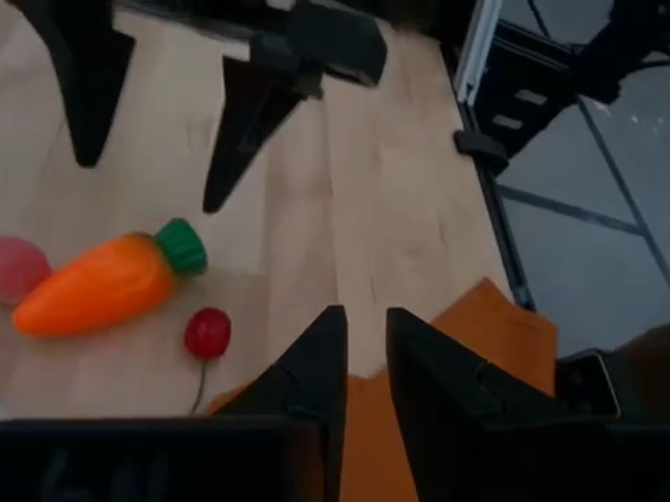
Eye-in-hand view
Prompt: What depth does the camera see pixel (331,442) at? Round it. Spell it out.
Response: seven centimetres

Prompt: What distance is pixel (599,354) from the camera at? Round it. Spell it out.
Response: twenty-eight centimetres

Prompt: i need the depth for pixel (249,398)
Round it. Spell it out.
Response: six centimetres

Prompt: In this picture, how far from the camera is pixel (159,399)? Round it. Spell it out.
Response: twenty-two centimetres

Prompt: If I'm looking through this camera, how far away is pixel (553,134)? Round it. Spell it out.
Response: two hundred twenty-three centimetres

